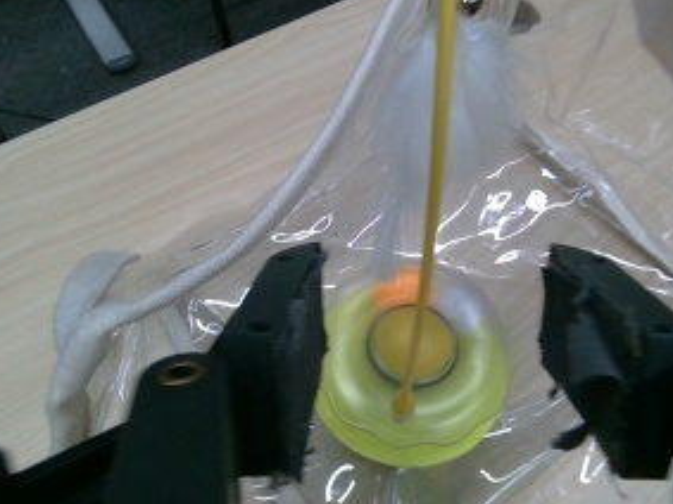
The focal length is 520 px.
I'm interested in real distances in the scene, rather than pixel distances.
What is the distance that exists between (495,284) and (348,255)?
0.275 ft

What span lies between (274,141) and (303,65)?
7.3 cm

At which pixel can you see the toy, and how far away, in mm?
[417,369], 198 mm

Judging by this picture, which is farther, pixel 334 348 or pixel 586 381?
pixel 334 348

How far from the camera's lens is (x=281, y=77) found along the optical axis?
1.205 feet

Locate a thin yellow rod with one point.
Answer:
(438,153)

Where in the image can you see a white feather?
(410, 117)

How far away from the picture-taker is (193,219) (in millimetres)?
311

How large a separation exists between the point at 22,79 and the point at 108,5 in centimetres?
30.5

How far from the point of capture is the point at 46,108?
4.082 feet

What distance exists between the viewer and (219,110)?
0.35 metres

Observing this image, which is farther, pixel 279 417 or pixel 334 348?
pixel 334 348

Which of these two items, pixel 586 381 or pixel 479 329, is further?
pixel 479 329

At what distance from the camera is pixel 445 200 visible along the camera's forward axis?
0.31 meters

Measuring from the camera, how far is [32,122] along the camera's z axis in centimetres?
122.0

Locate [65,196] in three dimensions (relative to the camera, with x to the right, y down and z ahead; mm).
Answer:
(-160, -33, 323)

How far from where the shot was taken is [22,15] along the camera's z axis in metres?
1.40

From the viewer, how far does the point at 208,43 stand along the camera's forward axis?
4.369ft

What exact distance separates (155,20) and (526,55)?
1266 mm

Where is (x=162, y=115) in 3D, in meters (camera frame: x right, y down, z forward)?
(-0.113, -0.090, 0.353)
